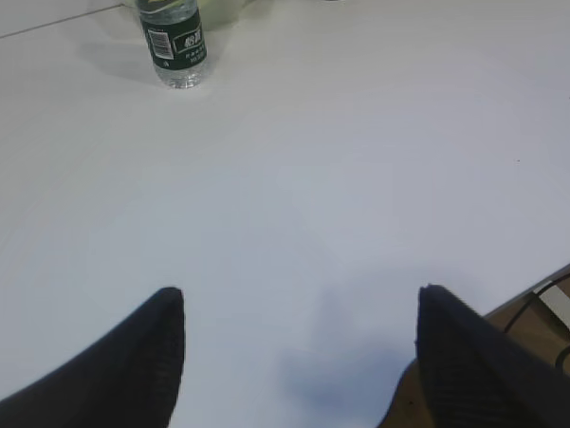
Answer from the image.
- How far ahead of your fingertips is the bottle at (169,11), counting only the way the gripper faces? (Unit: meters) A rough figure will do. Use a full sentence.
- Projected onto the approach axis, the distance from the fingertips to the bottle at (169,11) comes to 0.39 metres.
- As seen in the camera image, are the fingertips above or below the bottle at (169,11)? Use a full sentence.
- The fingertips appear below the bottle at (169,11) in the camera image.
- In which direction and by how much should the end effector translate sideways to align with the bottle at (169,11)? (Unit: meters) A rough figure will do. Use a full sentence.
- The arm's lateral step to align the jaws with the bottle at (169,11) is 0.12 metres left.
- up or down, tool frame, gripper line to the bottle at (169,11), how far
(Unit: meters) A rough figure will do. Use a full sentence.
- The TCP, moving up or down in the tool frame to center on the bottle at (169,11), needs to go 0.08 metres up.
